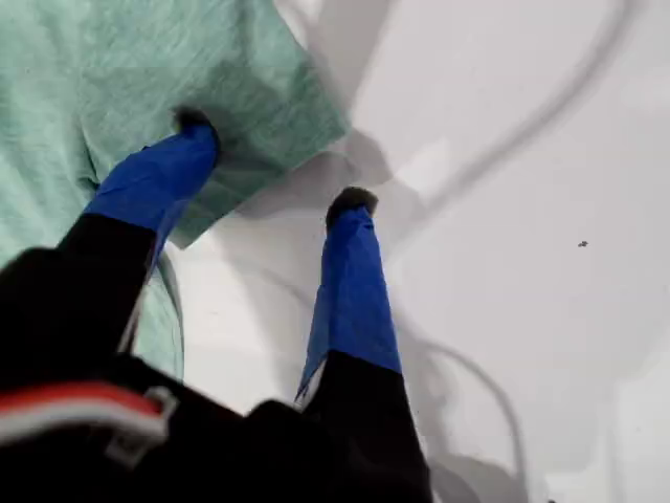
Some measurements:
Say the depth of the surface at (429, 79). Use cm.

18.5 cm.

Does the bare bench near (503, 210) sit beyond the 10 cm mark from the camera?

Yep.

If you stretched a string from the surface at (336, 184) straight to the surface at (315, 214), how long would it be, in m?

0.017 m.

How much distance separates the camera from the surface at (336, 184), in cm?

21.3 cm.

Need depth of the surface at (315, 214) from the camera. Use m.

0.222 m.

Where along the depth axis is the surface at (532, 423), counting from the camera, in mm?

223 mm.

